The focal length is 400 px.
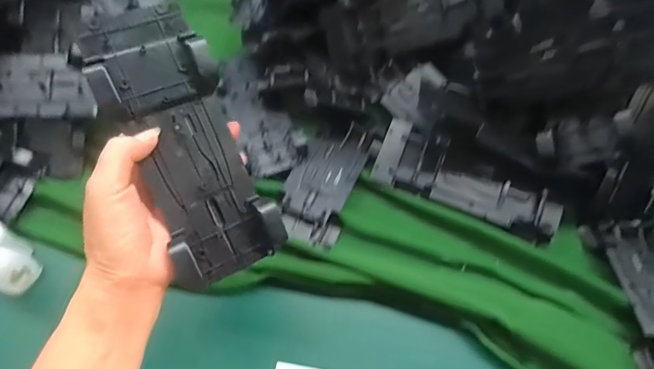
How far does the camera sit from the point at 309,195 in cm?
41.8

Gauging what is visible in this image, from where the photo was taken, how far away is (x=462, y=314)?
0.351m

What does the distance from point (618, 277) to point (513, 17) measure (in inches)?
10.99

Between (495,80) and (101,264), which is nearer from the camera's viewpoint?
(101,264)

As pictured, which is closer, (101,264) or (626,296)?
(101,264)

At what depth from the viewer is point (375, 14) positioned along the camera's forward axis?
0.446 m

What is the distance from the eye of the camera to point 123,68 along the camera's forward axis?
265 mm

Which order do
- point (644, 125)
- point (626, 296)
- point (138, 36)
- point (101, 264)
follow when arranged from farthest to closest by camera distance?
1. point (644, 125)
2. point (626, 296)
3. point (138, 36)
4. point (101, 264)

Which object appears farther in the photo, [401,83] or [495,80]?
[401,83]

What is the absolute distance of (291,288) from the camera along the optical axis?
1.234ft

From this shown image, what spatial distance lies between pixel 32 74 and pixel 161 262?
30.5 cm

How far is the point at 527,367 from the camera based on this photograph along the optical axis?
1.142 feet

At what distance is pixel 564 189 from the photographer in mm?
399

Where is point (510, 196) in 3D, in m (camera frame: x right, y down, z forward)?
(0.191, 0.012, 0.412)

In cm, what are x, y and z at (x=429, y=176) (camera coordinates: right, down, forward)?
(11.1, -0.9, 42.5)

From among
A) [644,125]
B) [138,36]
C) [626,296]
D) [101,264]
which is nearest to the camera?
[101,264]

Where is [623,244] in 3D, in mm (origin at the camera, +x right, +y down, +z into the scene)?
(294, 59, 394)

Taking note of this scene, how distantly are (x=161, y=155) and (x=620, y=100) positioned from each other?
40.3 cm

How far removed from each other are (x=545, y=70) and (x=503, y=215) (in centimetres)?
14.8

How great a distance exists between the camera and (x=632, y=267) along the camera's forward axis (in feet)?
1.258

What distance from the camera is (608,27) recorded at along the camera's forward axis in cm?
33.1

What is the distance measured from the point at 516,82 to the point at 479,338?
255mm

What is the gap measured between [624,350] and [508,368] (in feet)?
0.339
